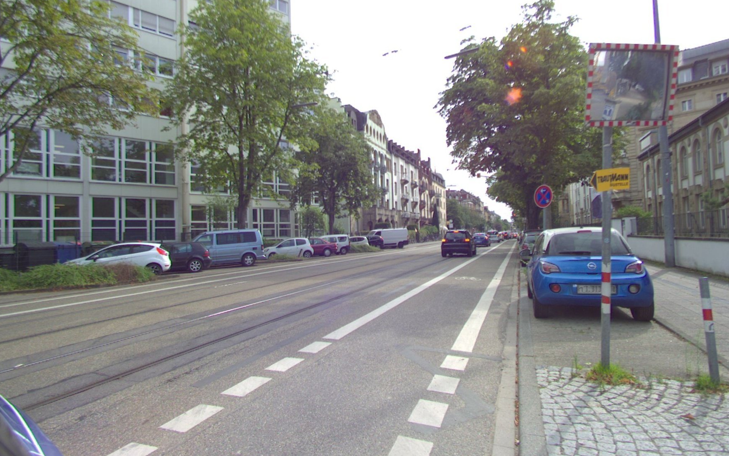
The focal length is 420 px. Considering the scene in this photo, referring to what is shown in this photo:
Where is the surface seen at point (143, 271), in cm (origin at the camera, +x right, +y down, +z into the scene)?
(-862, 164, 1605)

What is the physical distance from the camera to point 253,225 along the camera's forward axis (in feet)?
119

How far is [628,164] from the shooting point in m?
48.4

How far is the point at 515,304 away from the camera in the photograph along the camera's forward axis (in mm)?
10028

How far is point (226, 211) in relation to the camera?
3210 cm

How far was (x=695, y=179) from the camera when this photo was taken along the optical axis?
2799 centimetres

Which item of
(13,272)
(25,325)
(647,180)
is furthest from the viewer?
(647,180)

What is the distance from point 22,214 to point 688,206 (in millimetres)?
45502

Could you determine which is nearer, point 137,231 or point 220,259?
point 220,259

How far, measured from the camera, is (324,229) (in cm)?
4414

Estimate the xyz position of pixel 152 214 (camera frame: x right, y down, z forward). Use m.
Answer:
(-14.00, -0.91, 27.18)

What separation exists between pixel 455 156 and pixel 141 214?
999 inches

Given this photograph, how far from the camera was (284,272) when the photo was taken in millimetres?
23016

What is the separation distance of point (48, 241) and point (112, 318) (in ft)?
61.3

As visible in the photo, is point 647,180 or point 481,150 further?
point 647,180

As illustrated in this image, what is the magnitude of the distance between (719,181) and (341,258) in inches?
986

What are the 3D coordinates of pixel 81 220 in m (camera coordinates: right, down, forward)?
(-16.90, -0.45, 24.46)

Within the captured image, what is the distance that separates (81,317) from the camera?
32.2ft

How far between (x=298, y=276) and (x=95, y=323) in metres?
11.1

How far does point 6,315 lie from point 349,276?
1172cm

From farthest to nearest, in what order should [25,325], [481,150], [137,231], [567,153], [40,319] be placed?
1. [481,150]
2. [137,231]
3. [567,153]
4. [40,319]
5. [25,325]

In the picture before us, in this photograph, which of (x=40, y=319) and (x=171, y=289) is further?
(x=171, y=289)

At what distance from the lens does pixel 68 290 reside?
13.0 meters
